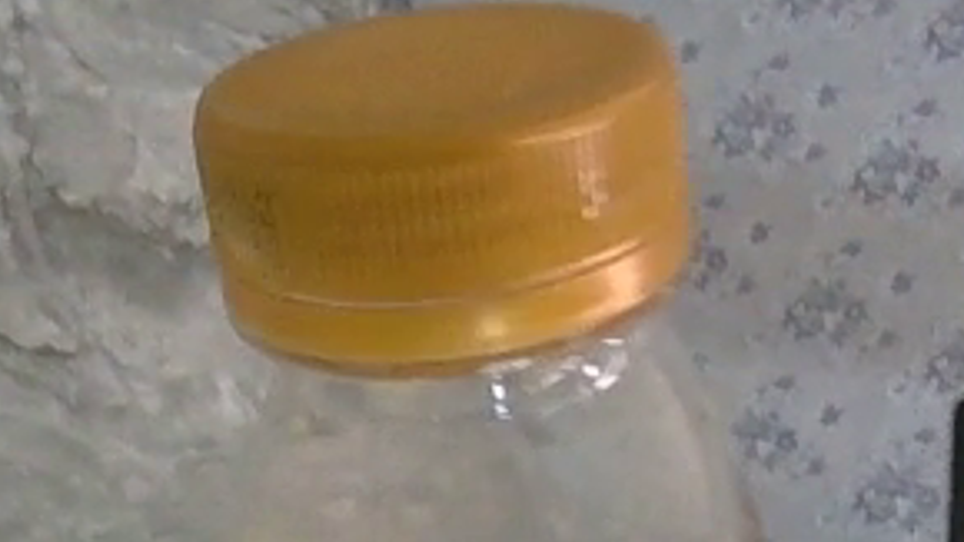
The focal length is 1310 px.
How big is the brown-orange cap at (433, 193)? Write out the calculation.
Physical size ≈ 3.8 cm
Opposite edges: (212, 233), (687, 148)
Apparent size = √((687 − 212)² + (233 − 148)²) = 483 px
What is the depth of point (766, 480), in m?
0.78
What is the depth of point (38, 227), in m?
0.44
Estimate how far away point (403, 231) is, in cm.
9.3
